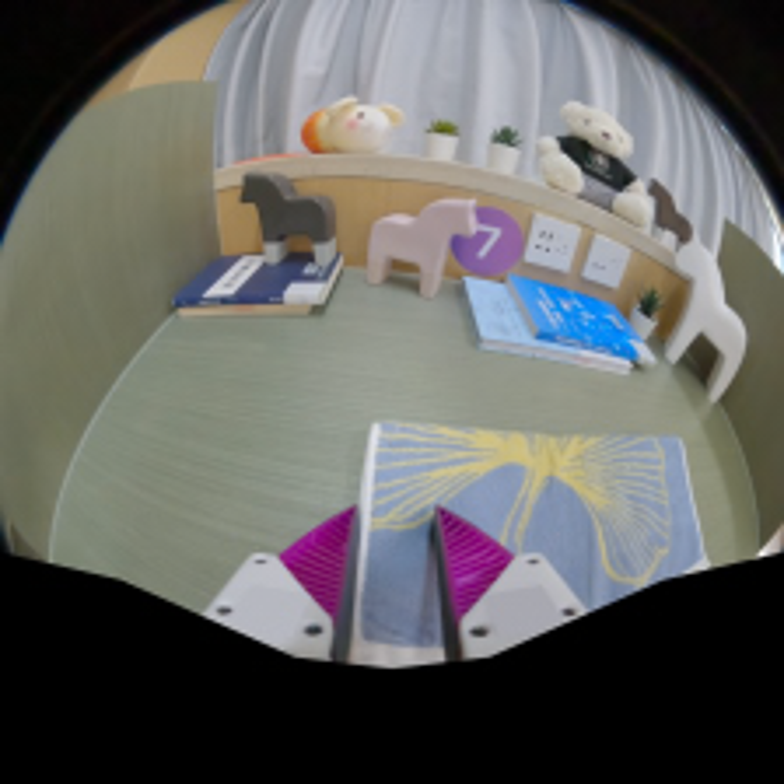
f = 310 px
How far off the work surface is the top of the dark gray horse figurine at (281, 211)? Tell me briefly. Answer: It reaches 17 centimetres.
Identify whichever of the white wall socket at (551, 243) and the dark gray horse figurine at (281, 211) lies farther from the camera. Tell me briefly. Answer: The white wall socket is further.
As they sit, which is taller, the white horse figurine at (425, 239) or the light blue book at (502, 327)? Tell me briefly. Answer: It's the white horse figurine.
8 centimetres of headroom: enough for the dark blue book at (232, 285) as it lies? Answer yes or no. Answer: Yes
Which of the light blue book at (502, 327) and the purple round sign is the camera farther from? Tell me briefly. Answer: I'd go with the purple round sign.
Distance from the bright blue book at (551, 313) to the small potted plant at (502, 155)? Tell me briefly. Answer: Around 30 centimetres, point to point.
